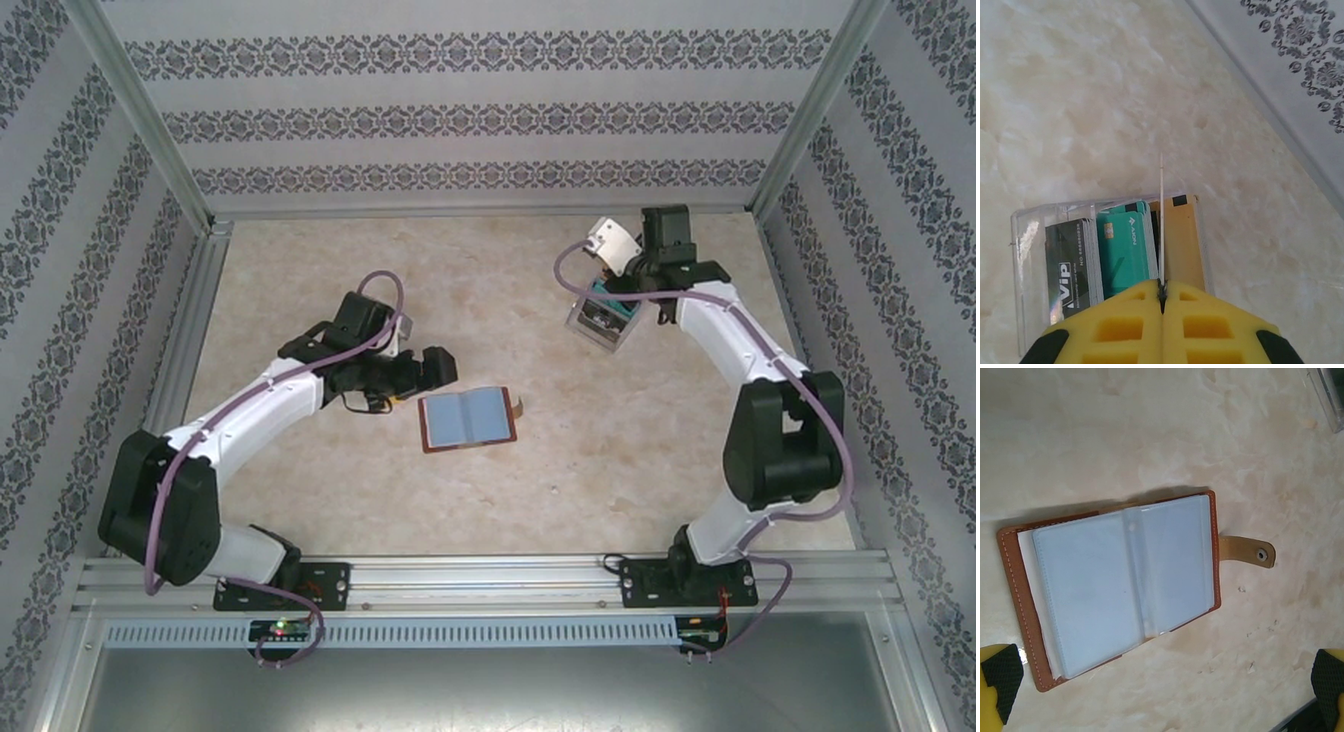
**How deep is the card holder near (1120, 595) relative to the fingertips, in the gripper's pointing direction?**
Something like 0.095 m.

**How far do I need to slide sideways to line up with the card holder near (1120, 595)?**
About 0.030 m left.

